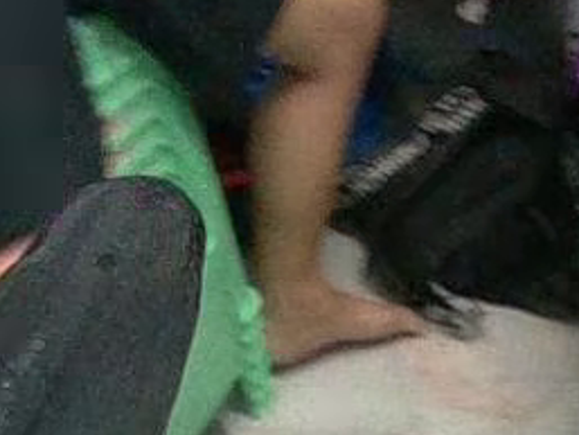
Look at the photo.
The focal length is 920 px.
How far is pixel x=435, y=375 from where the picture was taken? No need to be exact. ~1176 mm
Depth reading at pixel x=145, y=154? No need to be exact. ~882 mm
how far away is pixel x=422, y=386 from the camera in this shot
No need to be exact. ~1160 mm
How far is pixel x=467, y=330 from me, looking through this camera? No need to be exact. ~1224 mm
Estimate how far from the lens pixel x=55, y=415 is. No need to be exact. ~69 mm
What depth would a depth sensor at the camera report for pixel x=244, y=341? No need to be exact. ~1069 mm
